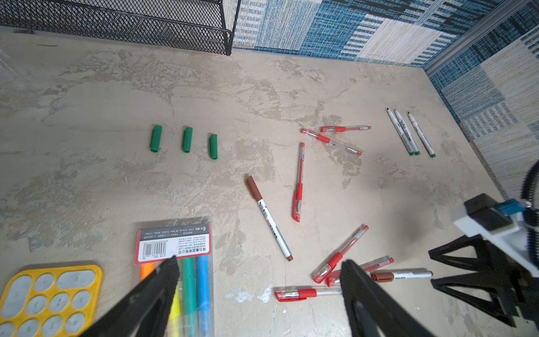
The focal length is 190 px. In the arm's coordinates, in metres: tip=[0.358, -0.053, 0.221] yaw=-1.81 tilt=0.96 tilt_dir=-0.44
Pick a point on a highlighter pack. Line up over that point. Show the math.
Highlighter pack: pixel (175, 242)
Where the gripper would land: (221, 266)
Error right in the image ≈ -0.065 m
Error up in the image ≈ 0.026 m
Image right, in the arm's axes = (cos(yaw), sin(yaw)) = (cos(-1.81), sin(-1.81)) = (-0.237, -0.972)
Image up, in the arm's axes = (-sin(yaw), cos(yaw)) = (0.972, -0.237)
Move = error right × image right + error up × image up = -0.065 × (-0.237, -0.972) + 0.026 × (0.972, -0.237) = (0.041, 0.057) m
Target = tip + move = (0.358, -0.053) + (0.041, 0.057) = (0.399, 0.004) m
Length of the move = √(0.041² + 0.057²) = 0.070 m
Lined up before moving (within 0.02 m)? 0.070 ≥ 0.02, so no
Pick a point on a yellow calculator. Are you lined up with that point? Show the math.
Yellow calculator: pixel (49, 294)
Where the gripper would land: (221, 266)
Error right in the image ≈ -0.183 m
Error up in the image ≈ -0.025 m
Image right, in the arm's axes = (cos(yaw), sin(yaw)) = (cos(-1.81), sin(-1.81)) = (-0.237, -0.972)
Image up, in the arm's axes = (-sin(yaw), cos(yaw)) = (0.972, -0.237)
Move = error right × image right + error up × image up = -0.183 × (-0.237, -0.972) + (-0.025) × (0.972, -0.237) = (0.019, 0.184) m
Target = tip + move = (0.358, -0.053) + (0.019, 0.184) = (0.377, 0.131) m
Length of the move = √(0.019² + 0.184²) = 0.185 m
Lined up (within 0.02 m)? 0.185 ≥ 0.02, so no
